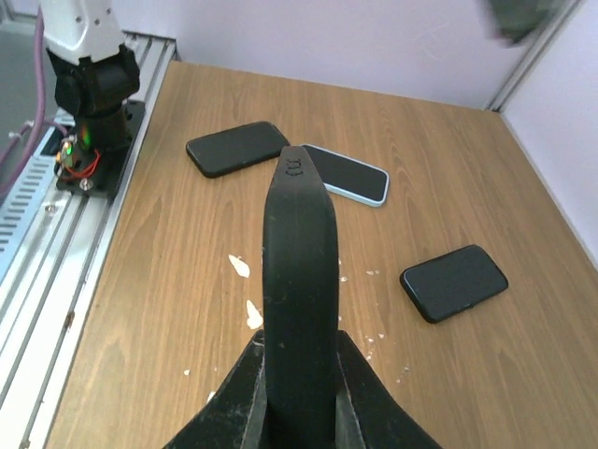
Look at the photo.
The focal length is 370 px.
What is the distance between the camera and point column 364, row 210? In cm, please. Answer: 54.1
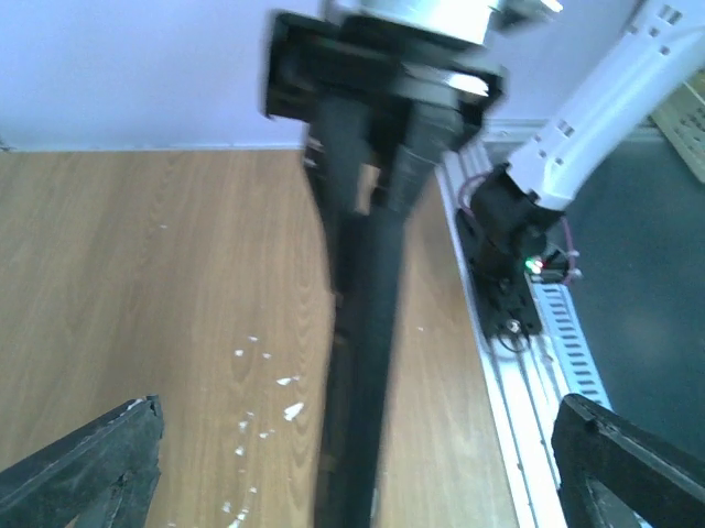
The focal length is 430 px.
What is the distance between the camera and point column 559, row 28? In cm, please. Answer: 62.0
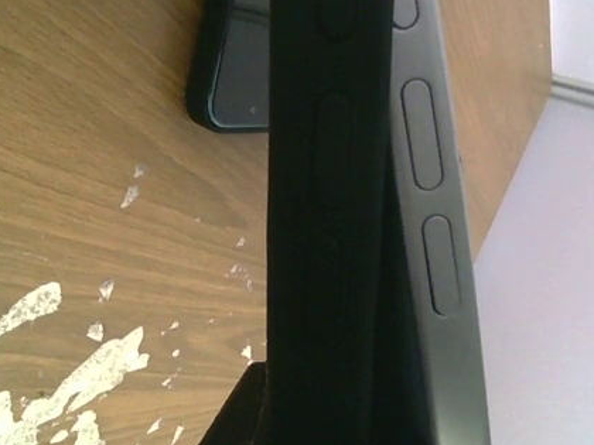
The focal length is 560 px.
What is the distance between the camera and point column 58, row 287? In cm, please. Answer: 20.2
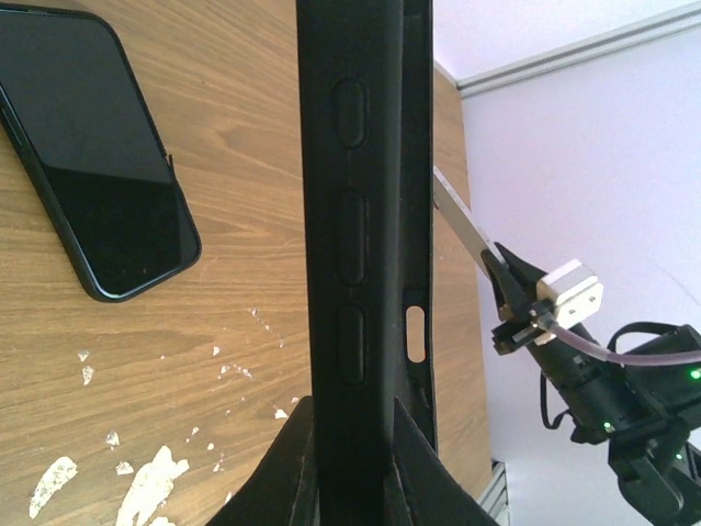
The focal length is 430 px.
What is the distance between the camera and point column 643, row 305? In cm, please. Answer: 69.3
